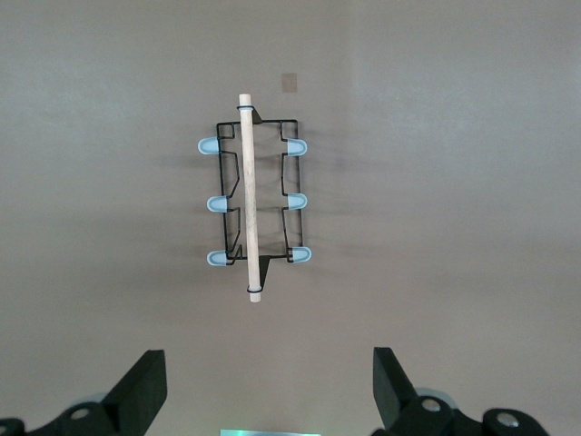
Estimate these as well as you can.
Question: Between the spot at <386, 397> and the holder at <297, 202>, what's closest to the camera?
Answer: The spot at <386, 397>.

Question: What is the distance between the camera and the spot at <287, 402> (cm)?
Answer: 66.1 cm.

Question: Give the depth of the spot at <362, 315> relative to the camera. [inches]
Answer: 24.9 in.

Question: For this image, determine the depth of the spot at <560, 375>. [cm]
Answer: 65.7 cm.

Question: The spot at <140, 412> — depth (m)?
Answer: 0.126 m.

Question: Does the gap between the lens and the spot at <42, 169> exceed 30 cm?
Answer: Yes.

